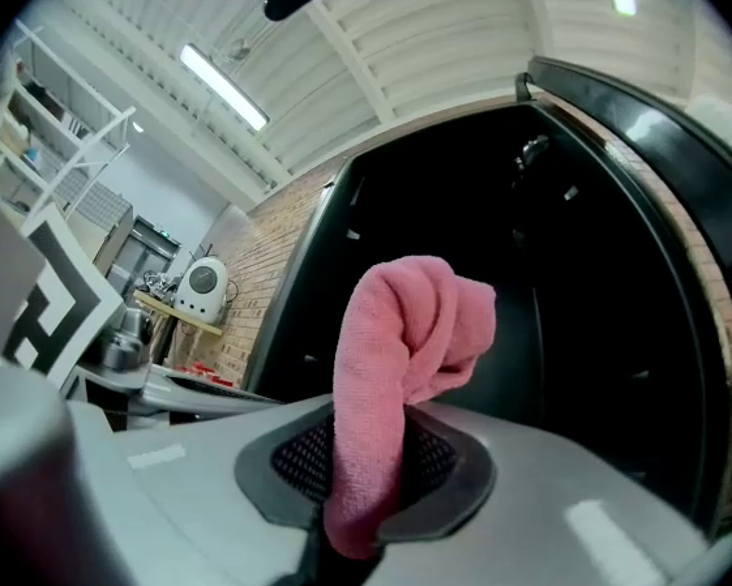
* **larger camera distance pixel (500, 380) or pixel (302, 180):** Pixel (302, 180).
* **Euclidean pixel (302, 180)–pixel (406, 276):** 2.195 meters.
* **camera range to pixel (358, 351):** 0.075 meters.
* **range to pixel (416, 338):** 0.081 meters.
* **depth at pixel (406, 276):** 0.081 meters.
* **depth reading for pixel (225, 183):** 2.328 meters.
* **sensor-to-pixel (270, 162) distance:** 2.304 meters.
